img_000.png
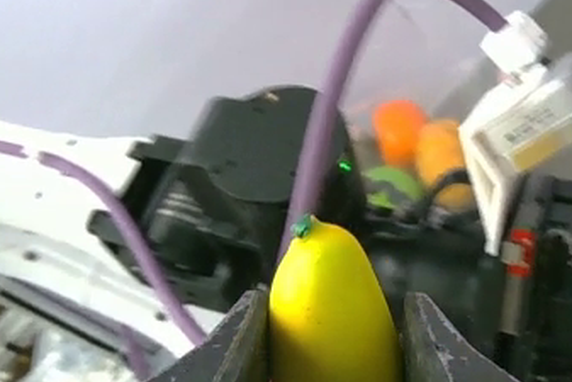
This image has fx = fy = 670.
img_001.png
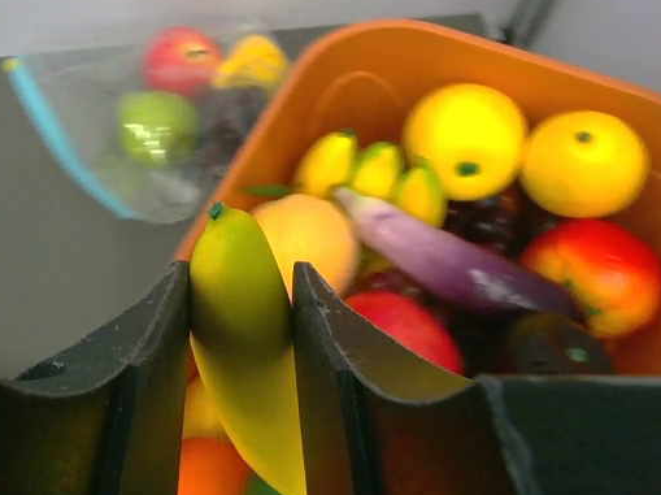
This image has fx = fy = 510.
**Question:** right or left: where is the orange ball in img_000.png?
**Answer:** Right.

